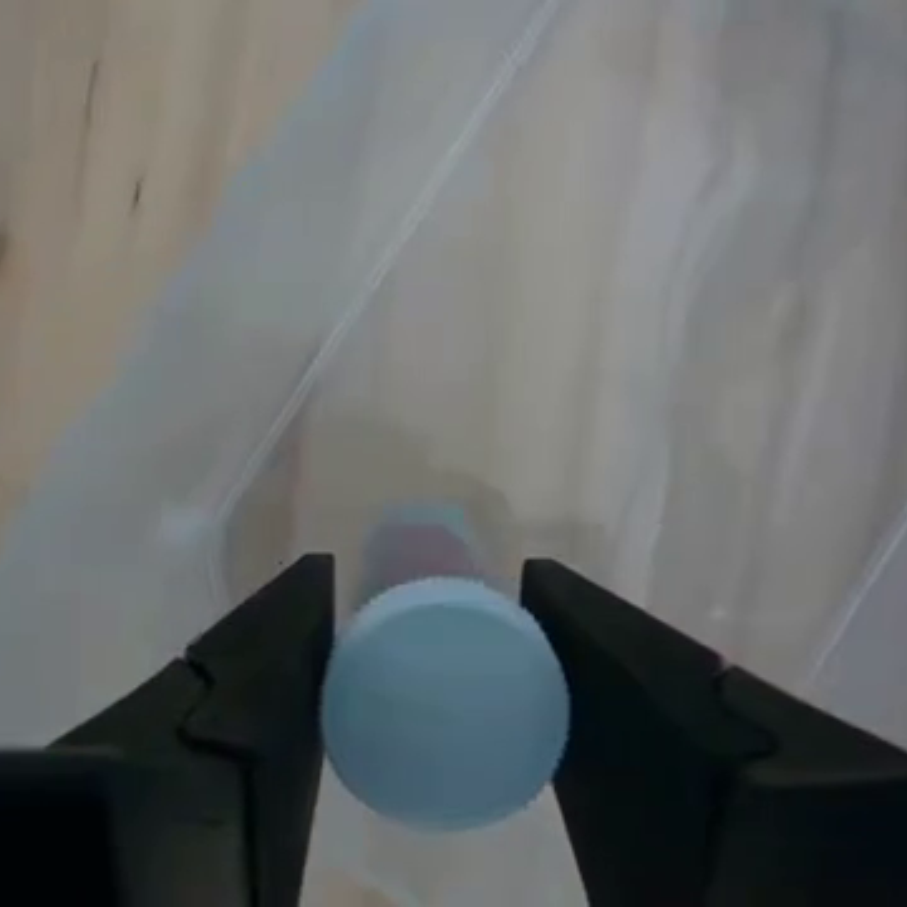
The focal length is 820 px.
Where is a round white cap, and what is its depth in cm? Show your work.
Pixel: (444, 701)
Edge pixels: (433, 826), (460, 581)
Span in pixels = sqrt((460 - 433)^2 + (826 - 581)^2) = 246 px
Real span ≈ 2.4 cm
Distance = focal length * real span / span in pixels = 820 * 2.4 / 246 = 8.0 cm
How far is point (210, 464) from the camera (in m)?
0.156
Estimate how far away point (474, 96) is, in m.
0.159
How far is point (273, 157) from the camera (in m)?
0.157
